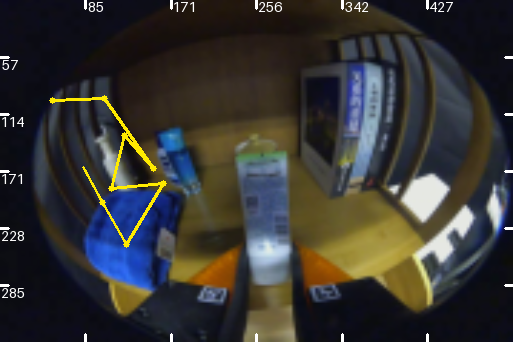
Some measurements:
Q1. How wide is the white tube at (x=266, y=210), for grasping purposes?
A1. 3.4cm

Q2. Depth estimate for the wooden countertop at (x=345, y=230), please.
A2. 22.3cm

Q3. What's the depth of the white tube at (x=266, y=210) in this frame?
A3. 12.1cm

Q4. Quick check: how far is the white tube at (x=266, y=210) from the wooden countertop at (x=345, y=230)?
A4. 17.0cm

